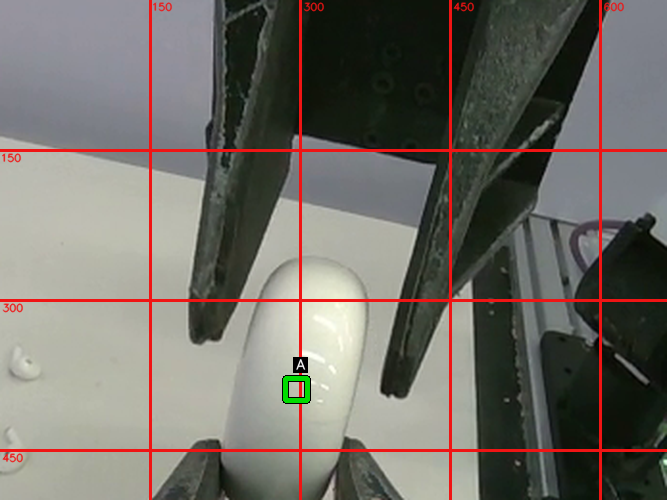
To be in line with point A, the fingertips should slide 0.3 cm to the right.
